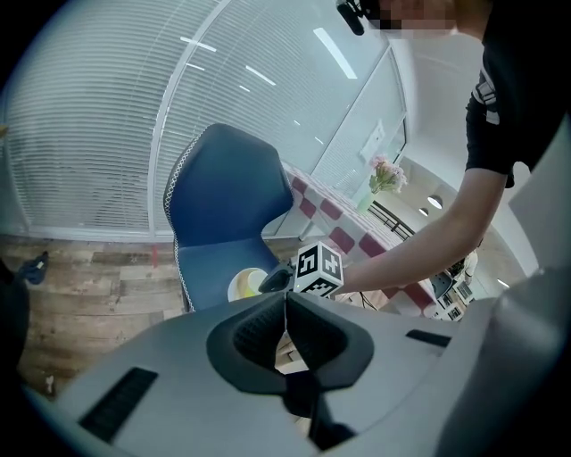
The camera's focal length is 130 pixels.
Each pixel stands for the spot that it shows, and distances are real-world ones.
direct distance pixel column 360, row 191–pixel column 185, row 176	2.36m
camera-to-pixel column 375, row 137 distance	1.32m
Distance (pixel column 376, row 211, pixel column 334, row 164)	2.27m
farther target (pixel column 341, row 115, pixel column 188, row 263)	pixel column 341, row 115
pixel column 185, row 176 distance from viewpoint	0.25m
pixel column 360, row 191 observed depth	2.05m
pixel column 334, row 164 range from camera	1.25m
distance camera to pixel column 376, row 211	2.81m
